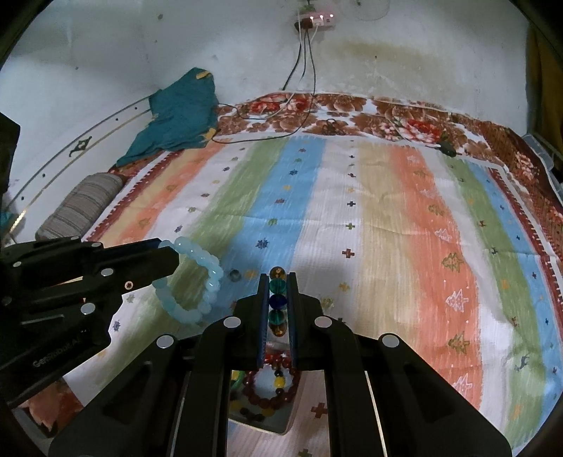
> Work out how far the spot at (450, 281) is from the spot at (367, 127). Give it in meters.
approximately 0.615 meters
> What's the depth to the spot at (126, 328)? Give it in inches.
approximately 10.0 inches
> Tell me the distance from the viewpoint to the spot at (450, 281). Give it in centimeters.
approximately 25.6 centimeters
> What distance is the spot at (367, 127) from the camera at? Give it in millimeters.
approximately 671 millimeters
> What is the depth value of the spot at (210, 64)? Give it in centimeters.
approximately 82.5 centimeters
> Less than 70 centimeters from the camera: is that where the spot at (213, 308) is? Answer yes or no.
yes
